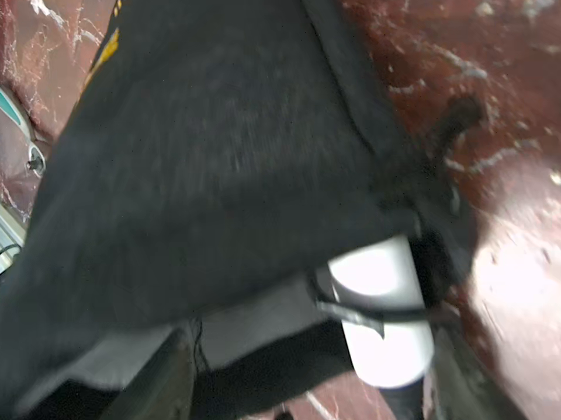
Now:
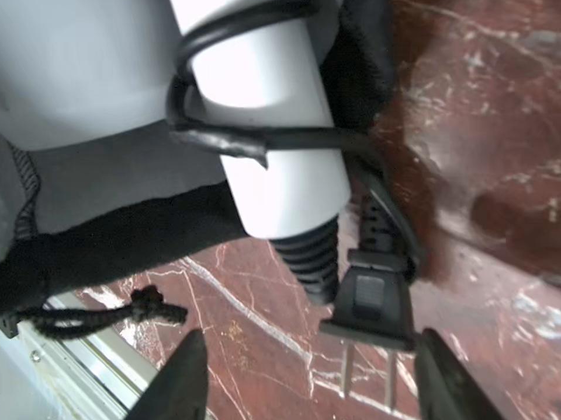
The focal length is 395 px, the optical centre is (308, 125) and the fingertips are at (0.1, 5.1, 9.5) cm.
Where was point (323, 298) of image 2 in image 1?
out of view
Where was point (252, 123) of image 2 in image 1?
[373, 306]
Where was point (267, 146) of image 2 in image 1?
[382, 321]
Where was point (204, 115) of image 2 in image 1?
[336, 292]
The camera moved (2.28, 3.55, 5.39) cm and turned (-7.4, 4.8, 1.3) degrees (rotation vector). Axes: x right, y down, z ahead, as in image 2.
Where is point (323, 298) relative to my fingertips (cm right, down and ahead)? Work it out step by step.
Match in image 1: out of view, so can't triangulate
Estimated depth ~ 12.2 cm
Right of the camera ~ 0.5 cm
Down from the camera ~ 5.0 cm
Offset = (right, down, depth) - fingertips = (0.5, 5.0, 12.2) - (0.1, 5.1, 9.5) = (0.4, -0.1, 2.7) cm
Between the fingers? no
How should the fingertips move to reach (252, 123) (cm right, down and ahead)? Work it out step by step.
Match in image 1: (373, 306)
Lens distortion: small, but non-square pixels can throw off triangulation
Estimated depth ~ 9.6 cm
Right of the camera = (x - centre x) * depth / focal length = (252 - 308) * 9.6 / 395 = -1.4 cm
Down from the camera = (y - centre y) * depth / focal length = (123 - 125) * 9.6 / 395 = 0.0 cm
Offset = (right, down, depth) - fingertips = (-1.4, 0.0, 9.6) - (0.1, 5.1, 9.5) = (-1.5, -5.1, 0.1) cm
Between the fingers? no
